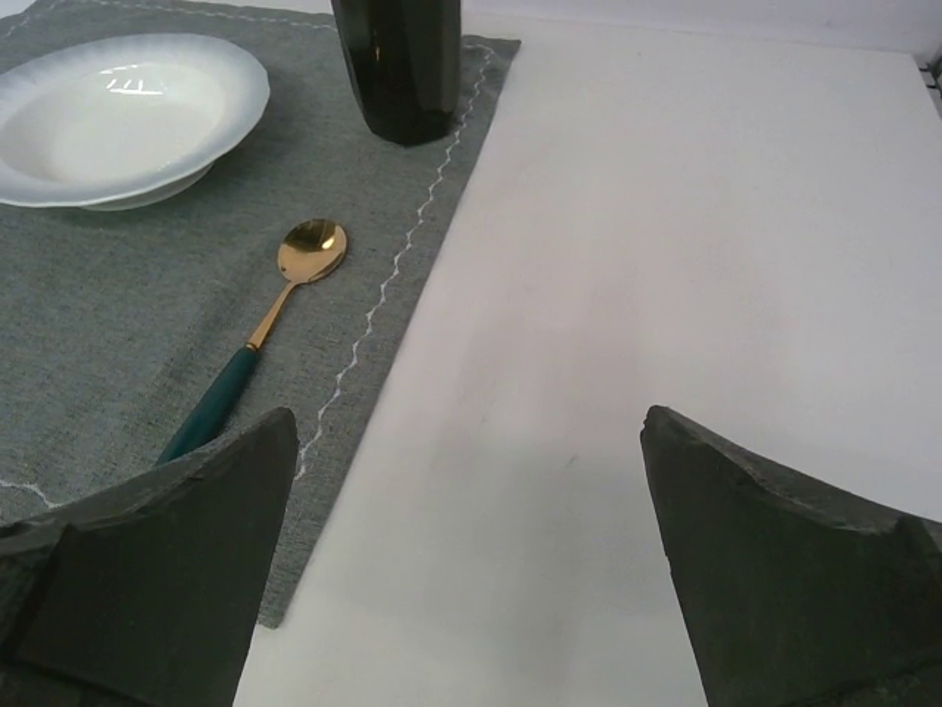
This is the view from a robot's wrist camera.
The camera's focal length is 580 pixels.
What is the fingertip distance to the dark green utensil handle at pixel column 211, row 413 (cm)? Format: JSON
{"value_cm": 17.8}
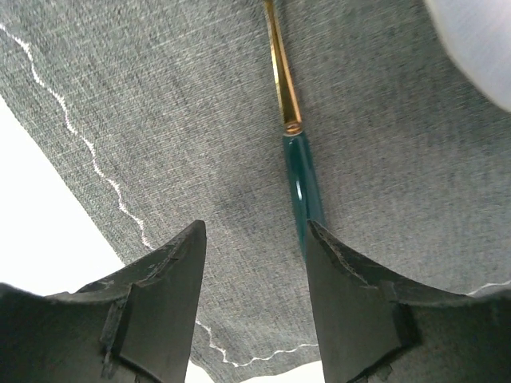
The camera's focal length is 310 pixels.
What is the fingertip distance to the dark green utensil handle at pixel column 306, row 197 (cm)? Format: JSON
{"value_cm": 3.1}
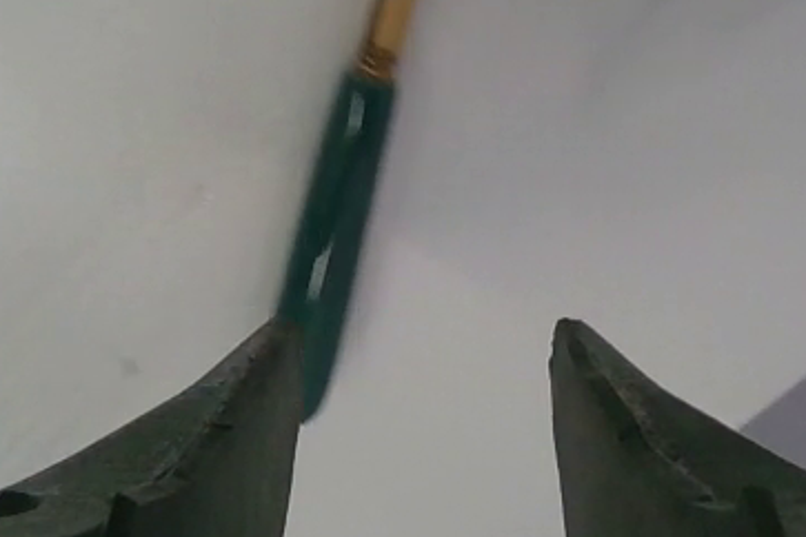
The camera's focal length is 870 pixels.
What is the fingertip distance to the glossy green rounded utensil handle at pixel column 323, row 269 (cm)? Format: JSON
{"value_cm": 3.6}
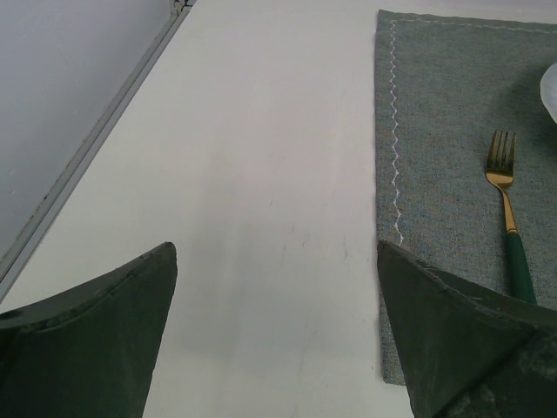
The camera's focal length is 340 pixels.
What is the fingertip distance to the glossy green rounded utensil handle at pixel column 520, row 282 (cm)? Format: JSON
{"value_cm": 20.7}
